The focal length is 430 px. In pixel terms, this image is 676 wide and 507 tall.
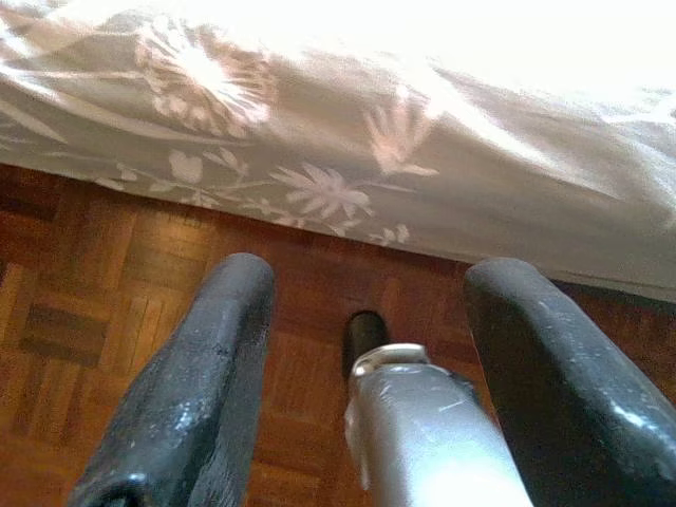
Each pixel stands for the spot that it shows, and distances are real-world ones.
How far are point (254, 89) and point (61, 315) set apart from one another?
0.611 meters

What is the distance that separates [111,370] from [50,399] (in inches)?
4.50

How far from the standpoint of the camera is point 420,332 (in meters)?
0.680

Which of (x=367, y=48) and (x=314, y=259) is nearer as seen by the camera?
(x=367, y=48)

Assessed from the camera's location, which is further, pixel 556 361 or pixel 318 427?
pixel 318 427

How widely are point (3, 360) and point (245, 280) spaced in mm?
828

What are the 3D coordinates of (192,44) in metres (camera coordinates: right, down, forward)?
(-0.097, -0.134, 0.278)

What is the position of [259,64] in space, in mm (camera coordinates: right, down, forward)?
(-52, -119, 275)

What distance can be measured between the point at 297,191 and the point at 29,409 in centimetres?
65.6

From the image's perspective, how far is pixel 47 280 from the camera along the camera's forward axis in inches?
27.34

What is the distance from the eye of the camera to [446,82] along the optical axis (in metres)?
0.263

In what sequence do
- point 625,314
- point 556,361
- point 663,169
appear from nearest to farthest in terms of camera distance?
point 556,361 → point 663,169 → point 625,314

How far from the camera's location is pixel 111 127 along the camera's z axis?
321 millimetres

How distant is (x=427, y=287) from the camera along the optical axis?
26.63 inches

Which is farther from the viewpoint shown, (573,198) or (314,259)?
(314,259)

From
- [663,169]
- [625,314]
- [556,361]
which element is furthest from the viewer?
[625,314]

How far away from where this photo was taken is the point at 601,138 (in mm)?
258

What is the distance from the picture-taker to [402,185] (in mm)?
301

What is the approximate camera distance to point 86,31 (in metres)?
0.285

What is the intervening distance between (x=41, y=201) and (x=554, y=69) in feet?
2.512

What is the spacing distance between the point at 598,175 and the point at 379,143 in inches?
5.51

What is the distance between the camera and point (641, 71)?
25.3 cm

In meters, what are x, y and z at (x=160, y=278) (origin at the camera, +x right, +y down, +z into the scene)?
(-0.290, 0.047, 0.684)
